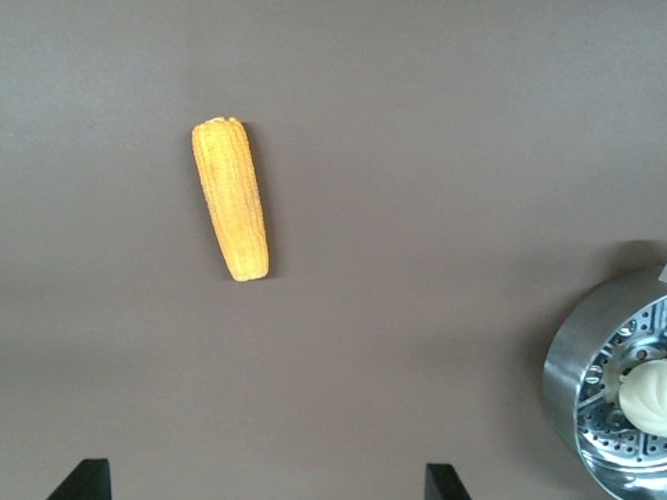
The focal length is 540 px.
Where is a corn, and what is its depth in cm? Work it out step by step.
Position in the image: (223, 154)
Endpoints: (215, 120), (250, 279)
Size in the image = √((250 - 215)² + (279 - 120)²) = 163 px
Physical size ≈ 15.2 cm
Depth = focal length × physical size / size in the image = 540 × 15.2 / 163 = 50.4 cm
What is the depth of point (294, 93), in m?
0.513
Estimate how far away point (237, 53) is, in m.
0.505
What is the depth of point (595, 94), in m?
0.505
